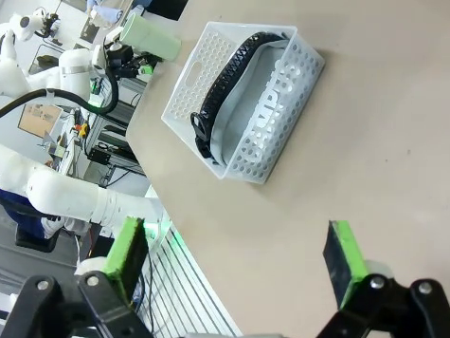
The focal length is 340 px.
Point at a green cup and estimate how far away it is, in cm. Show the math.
Position in the image: (143, 35)
Opposite edges: (146, 52), (157, 26)
Span in pixels = sqrt((157 - 146)**2 + (52 - 26)**2) = 28 px
Actual span ~ 7.6 cm
Depth = focal length * actual span / span in pixels = 340 * 7.6 / 28 = 92.3 cm
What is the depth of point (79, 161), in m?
2.246
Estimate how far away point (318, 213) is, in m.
0.369
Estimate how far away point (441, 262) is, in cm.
23.3
